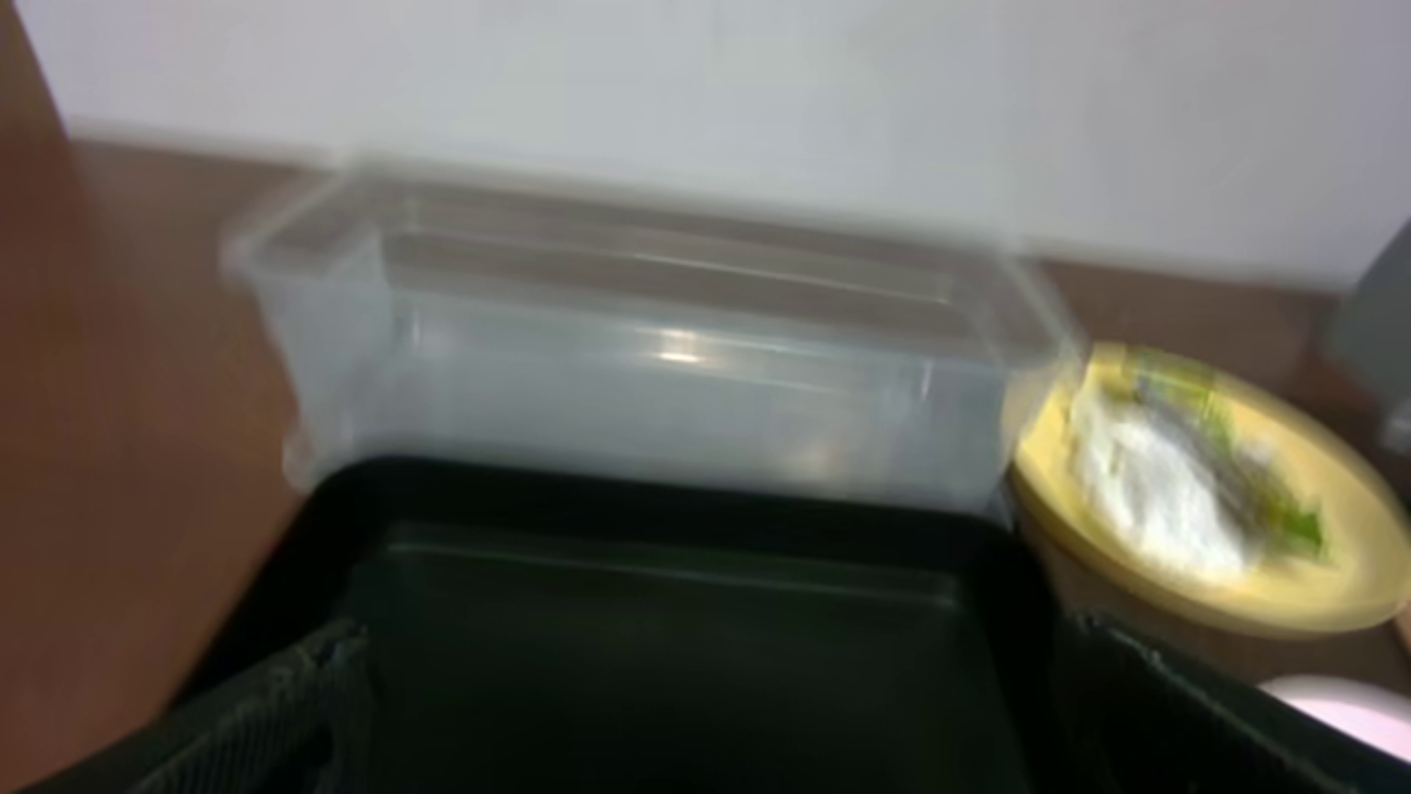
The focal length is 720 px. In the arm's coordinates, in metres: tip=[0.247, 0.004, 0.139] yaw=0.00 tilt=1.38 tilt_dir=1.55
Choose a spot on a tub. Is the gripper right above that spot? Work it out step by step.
Tub: pixel (660, 351)
Going straight down, the gripper lands: below the image
Offset right in the image ≈ -0.010 m
Offset up in the image ≈ 0.162 m
Image right, in the arm's axes = (cos(yaw), sin(yaw)) = (cos(0.00), sin(0.00)) = (1.000, 0.000)
Image up, in the arm's axes = (-sin(yaw), cos(yaw)) = (0.000, 1.000)
Move = offset right × image right + offset up × image up = -0.010 × (1.000, 0.000) + 0.162 × (0.000, 1.000) = (-0.010, 0.162) m
New position = tip + move = (0.247, 0.004) + (-0.010, 0.162) = (0.237, 0.166) m
Distance to move = √((-0.010)² + 0.162²) = 0.162 m
Lined up (within 0.02 m)? 0.162 ≥ 0.02, so no
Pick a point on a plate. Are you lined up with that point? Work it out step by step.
Plate: pixel (1323, 578)
Going straight down, the gripper lands: below the image
Offset right in the image ≈ 0.300 m
Offset up in the image ≈ 0.154 m
Image right, in the arm's axes = (cos(yaw), sin(yaw)) = (cos(0.00), sin(0.00)) = (1.000, 0.000)
Image up, in the arm's axes = (-sin(yaw), cos(yaw)) = (0.000, 1.000)
Move = offset right × image right + offset up × image up = 0.300 × (1.000, 0.000) + 0.154 × (0.000, 1.000) = (0.300, 0.154) m
New position = tip + move = (0.247, 0.004) + (0.300, 0.154) = (0.547, 0.158) m
Distance to move = √(0.300² + 0.154²) = 0.337 m
Lined up (within 0.02 m)? 0.337 ≥ 0.02, so no
